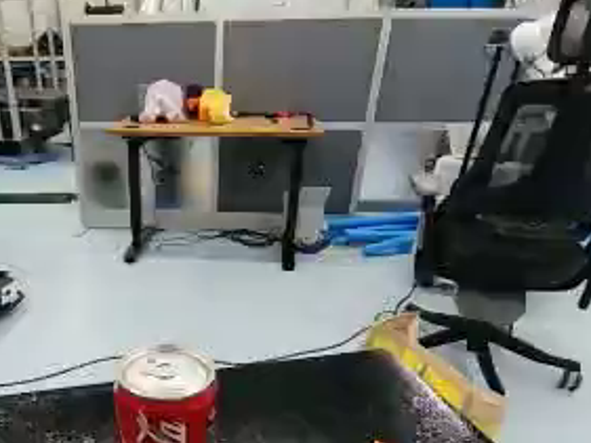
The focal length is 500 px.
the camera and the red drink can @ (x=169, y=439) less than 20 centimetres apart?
nope
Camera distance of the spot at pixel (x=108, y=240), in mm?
3005 millimetres
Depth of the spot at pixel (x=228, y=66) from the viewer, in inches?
115.6 inches
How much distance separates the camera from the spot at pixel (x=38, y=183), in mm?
4147 millimetres
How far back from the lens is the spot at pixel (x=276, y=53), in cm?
296.9 centimetres
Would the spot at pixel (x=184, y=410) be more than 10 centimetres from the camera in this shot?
yep
